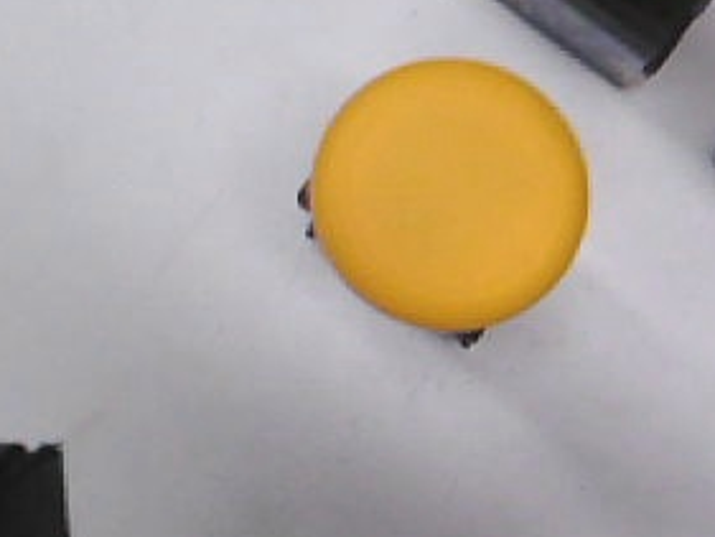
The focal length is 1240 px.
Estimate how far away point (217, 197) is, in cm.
24.4
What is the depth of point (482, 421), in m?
0.243
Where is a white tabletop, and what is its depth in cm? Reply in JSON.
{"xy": [69, 138], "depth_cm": 24.3}
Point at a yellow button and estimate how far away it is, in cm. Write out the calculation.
Position in the image: (451, 189)
Endpoints: (353, 96), (547, 291)
Apparent size = sqrt((547 - 353)^2 + (291 - 96)^2) = 275 px
Real size: about 3.8 cm
Distance = focal length * real size / apparent size = 1240 * 3.8 / 275 = 17.1 cm
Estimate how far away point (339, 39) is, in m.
0.250
